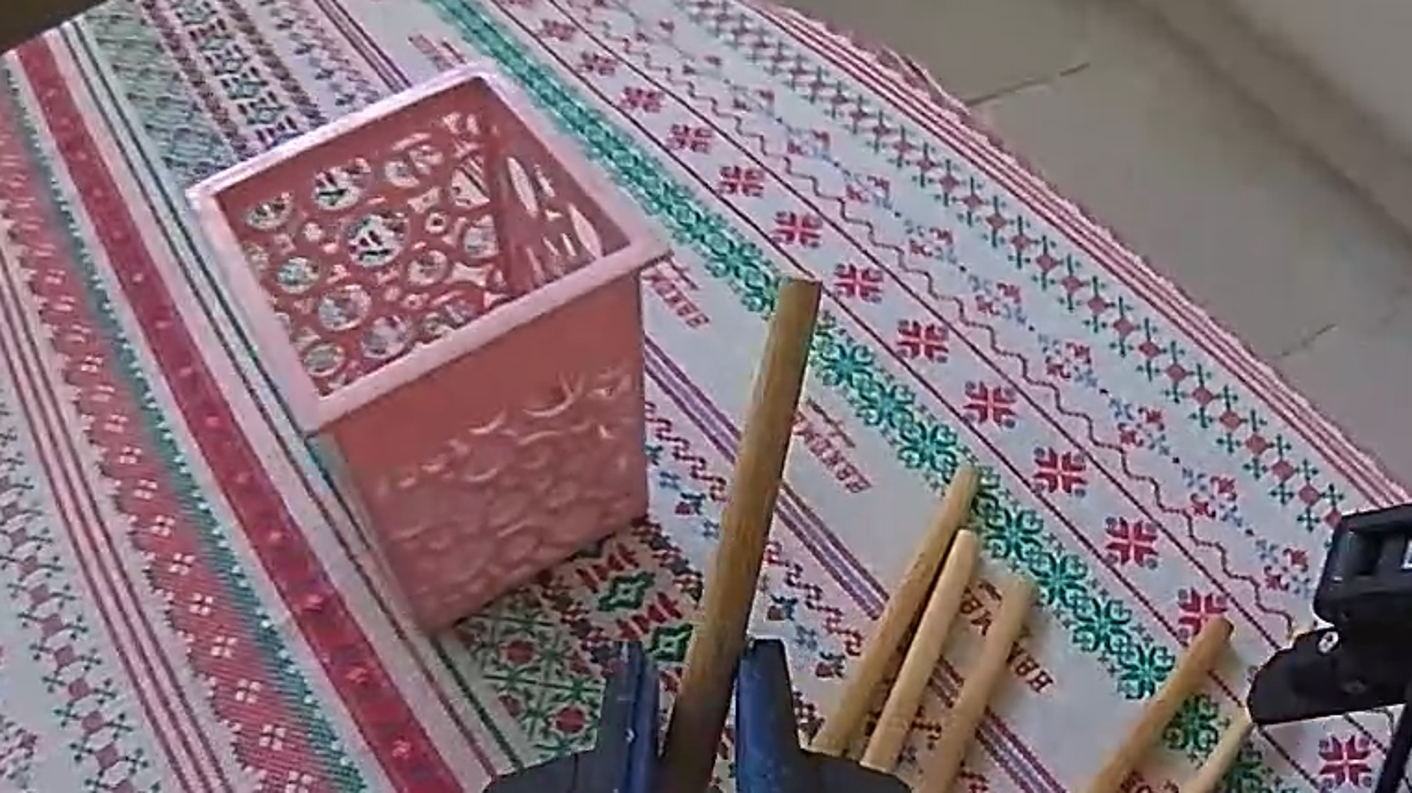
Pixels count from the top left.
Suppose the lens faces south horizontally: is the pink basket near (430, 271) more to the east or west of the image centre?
East.

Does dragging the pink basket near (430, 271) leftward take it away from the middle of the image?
Yes.

